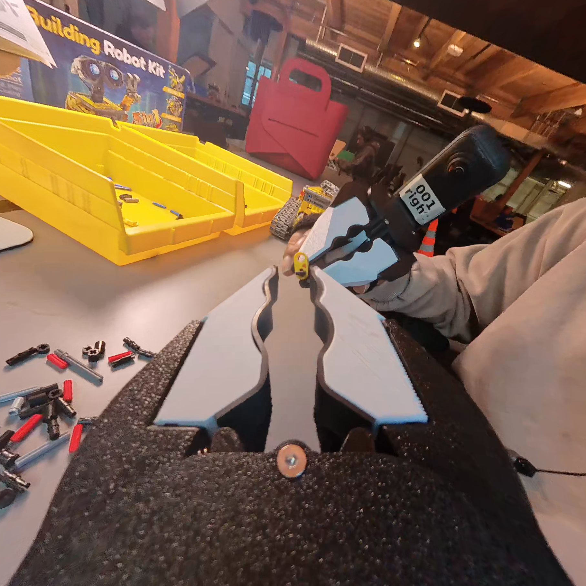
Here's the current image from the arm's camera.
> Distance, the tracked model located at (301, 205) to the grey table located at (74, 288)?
40.0 cm.
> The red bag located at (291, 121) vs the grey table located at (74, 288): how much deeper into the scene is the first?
67.2 cm.
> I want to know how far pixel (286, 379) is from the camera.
25.5 cm.
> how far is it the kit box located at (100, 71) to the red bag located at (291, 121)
61.7 cm.
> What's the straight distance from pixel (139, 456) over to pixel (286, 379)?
20.6 cm.
